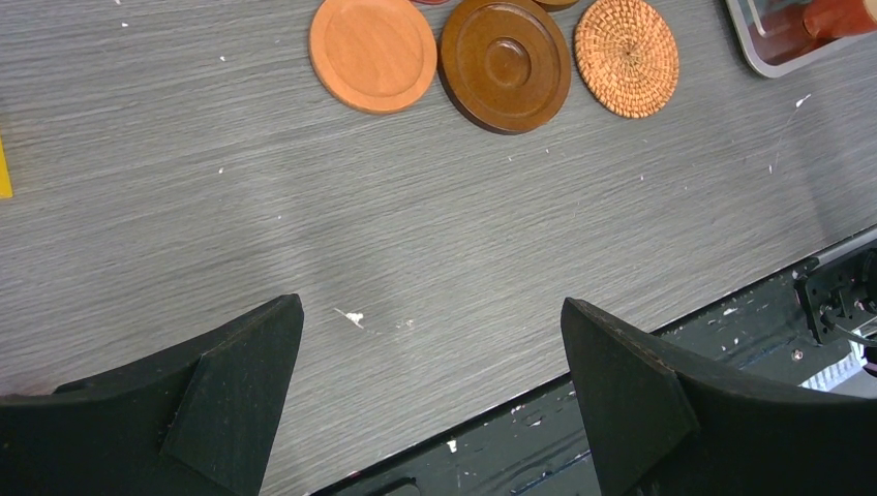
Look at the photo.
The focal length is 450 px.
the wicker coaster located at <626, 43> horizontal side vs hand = right
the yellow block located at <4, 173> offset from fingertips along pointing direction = 10.7 cm
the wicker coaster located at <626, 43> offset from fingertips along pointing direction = 29.8 cm
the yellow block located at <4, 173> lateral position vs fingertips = 23.5 cm to the left
